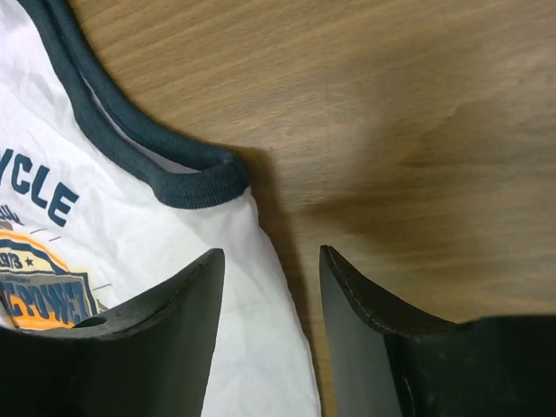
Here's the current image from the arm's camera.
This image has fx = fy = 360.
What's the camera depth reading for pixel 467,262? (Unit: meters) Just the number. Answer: 0.143
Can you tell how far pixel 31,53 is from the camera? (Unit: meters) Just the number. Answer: 0.211
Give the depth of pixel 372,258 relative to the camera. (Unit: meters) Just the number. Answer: 0.160
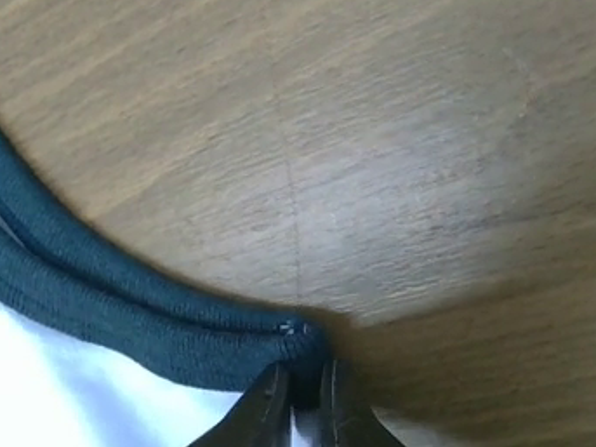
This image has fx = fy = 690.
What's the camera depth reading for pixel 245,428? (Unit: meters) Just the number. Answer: 0.106
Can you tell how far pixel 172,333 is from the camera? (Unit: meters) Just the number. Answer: 0.161
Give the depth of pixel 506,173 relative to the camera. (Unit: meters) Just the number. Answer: 0.127
